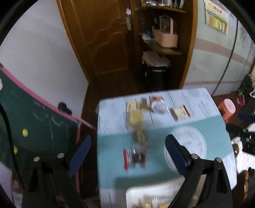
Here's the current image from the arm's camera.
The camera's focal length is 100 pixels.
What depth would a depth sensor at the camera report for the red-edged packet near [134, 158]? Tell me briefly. Roughly 31.8 cm.
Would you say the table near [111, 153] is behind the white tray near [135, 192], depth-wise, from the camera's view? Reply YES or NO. YES
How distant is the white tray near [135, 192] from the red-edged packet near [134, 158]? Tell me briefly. ~13.4 cm
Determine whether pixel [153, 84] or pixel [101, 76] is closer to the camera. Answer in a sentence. It looks like pixel [153, 84] is nearer.
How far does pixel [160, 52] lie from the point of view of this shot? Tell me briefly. 72.6 cm or so.
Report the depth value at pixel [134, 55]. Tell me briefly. 126.0 cm or so.
